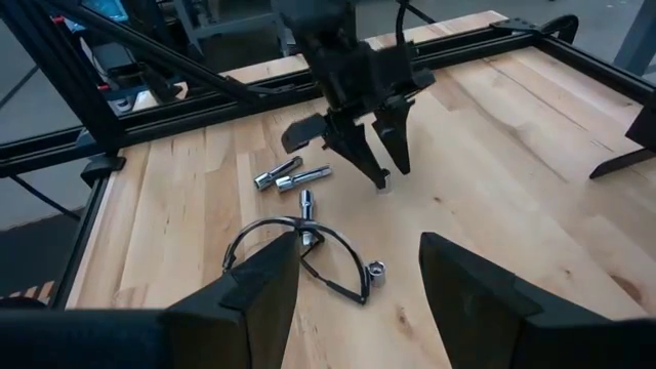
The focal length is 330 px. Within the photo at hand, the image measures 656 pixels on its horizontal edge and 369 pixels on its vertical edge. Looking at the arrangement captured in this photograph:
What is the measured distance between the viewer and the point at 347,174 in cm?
40.8

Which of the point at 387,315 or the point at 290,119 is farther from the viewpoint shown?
the point at 290,119

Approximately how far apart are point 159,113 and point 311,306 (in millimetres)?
426

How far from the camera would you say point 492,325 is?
0.220 feet

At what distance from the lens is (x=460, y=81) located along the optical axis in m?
0.526

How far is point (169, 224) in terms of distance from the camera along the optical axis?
38.7 cm

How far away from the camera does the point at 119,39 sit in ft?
1.370

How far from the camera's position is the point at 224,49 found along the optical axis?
255.4 cm

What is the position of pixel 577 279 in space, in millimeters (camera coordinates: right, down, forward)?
(214, 80, 282)

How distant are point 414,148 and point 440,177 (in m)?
0.061

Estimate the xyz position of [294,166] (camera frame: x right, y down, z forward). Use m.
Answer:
(-0.044, -0.025, 0.424)

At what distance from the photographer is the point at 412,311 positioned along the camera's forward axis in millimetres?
281

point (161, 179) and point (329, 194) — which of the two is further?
point (161, 179)

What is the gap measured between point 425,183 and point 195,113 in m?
0.370

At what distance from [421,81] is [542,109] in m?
0.219

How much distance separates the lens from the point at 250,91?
515 millimetres

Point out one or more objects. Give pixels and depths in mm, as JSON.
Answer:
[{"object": "small silver nut", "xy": [376, 271], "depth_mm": 293}]

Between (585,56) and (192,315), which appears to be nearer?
(192,315)
